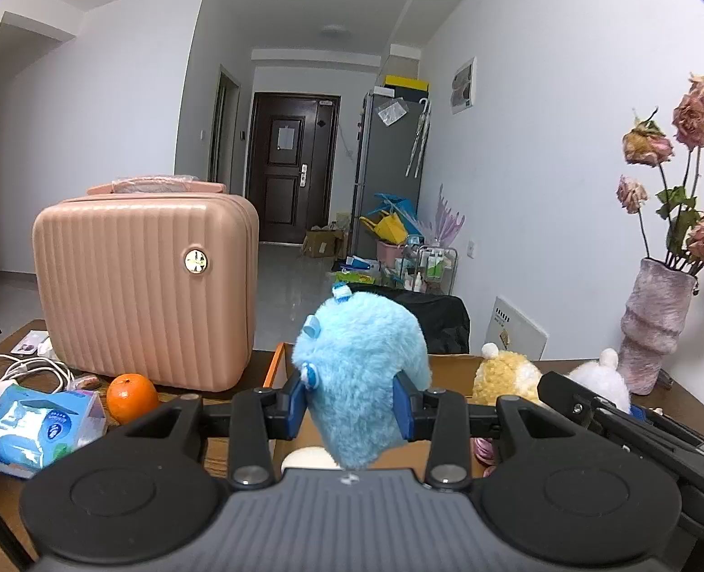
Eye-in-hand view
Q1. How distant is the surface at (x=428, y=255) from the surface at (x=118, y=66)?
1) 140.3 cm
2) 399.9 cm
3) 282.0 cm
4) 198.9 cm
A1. 3)

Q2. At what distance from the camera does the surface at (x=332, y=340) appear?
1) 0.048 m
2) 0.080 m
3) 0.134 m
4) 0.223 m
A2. 3)

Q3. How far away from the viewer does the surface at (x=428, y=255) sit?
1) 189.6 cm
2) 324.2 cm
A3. 1)

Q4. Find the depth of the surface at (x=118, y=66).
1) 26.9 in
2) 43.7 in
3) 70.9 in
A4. 3)

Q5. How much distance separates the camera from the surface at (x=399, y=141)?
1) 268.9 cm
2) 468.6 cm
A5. 1)

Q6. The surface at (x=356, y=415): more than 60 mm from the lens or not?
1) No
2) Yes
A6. 2)

